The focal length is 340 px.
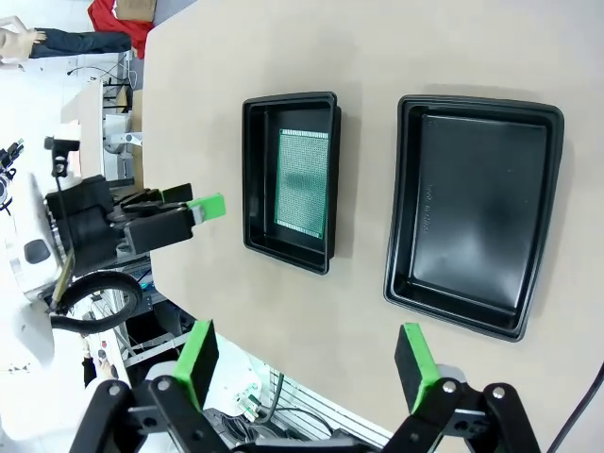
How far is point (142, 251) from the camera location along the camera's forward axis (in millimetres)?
267

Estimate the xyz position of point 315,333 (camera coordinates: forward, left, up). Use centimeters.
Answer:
(42.7, -1.7, -12.8)

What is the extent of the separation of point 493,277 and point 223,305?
0.43 m

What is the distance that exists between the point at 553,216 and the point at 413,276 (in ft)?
0.49

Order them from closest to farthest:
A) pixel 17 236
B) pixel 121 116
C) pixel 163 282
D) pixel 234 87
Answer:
1. pixel 17 236
2. pixel 234 87
3. pixel 163 282
4. pixel 121 116

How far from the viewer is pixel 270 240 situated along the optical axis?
1.428 feet

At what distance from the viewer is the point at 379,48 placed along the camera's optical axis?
29.3cm

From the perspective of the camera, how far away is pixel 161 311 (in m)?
2.33

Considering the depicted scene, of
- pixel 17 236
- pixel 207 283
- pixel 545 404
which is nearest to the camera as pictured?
pixel 17 236

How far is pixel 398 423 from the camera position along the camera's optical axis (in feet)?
1.20

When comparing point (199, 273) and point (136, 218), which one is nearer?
point (136, 218)

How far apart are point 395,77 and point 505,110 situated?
0.12 m

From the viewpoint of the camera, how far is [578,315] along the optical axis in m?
0.22

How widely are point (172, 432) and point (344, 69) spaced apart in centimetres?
34.6

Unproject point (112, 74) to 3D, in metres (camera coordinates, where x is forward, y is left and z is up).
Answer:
(2.649, 1.844, 1.572)

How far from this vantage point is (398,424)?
0.36 m

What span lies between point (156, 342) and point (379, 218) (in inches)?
107.43

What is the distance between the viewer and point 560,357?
0.757 ft

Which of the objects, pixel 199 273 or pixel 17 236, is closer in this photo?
pixel 17 236

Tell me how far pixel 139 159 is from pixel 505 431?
197.7cm

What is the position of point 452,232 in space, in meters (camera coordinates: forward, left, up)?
(0.287, -0.137, 0.003)

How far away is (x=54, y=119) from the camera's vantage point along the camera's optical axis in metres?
2.32

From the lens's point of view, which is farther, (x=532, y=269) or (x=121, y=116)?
(x=121, y=116)
